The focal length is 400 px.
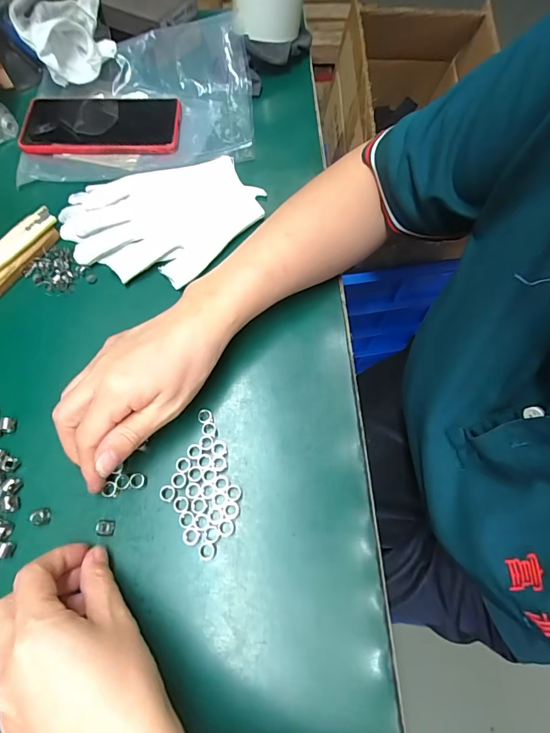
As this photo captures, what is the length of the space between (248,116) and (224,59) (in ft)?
0.24

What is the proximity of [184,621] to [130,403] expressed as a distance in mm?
138

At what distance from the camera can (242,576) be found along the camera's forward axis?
0.27 m

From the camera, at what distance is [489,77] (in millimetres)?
226

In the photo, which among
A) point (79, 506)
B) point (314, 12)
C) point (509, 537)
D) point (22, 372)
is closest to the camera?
point (509, 537)

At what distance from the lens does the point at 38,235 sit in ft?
1.13

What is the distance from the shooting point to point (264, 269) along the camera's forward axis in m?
0.29

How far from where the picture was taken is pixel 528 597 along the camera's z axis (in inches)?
8.58

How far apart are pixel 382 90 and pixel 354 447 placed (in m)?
0.72

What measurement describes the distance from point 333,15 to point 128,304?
2.04 meters

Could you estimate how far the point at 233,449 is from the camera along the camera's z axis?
0.30 m

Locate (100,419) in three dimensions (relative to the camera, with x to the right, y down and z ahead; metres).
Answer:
(-0.109, 0.032, 0.248)

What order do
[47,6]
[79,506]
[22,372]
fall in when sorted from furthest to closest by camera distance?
[47,6] > [22,372] > [79,506]

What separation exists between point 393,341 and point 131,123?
26.05 inches

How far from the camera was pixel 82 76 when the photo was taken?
1.381ft

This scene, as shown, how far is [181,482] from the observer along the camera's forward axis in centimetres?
28.2

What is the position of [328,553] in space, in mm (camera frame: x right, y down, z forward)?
(34, 122, 275)

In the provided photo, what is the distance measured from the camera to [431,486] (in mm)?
276

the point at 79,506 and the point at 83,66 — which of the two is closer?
the point at 79,506

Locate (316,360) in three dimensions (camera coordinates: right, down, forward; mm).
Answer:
(32, -6, 324)

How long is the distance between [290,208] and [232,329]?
0.357 feet
